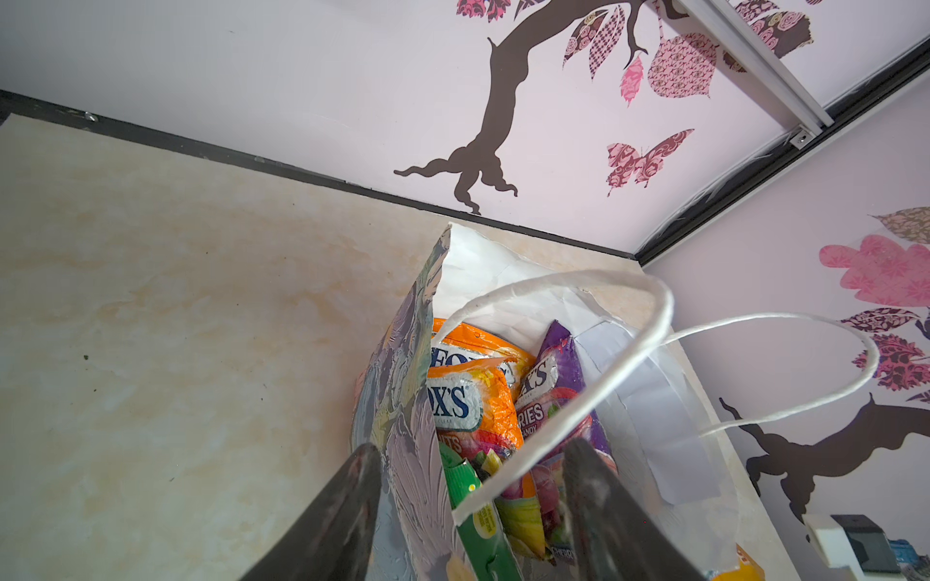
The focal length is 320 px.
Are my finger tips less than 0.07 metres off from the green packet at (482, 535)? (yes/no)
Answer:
No
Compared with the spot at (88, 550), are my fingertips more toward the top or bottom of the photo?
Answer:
Top
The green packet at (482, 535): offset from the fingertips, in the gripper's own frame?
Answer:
0.008 metres right / 0.108 metres down / 0.037 metres forward
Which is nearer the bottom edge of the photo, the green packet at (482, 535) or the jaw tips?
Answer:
The green packet at (482, 535)
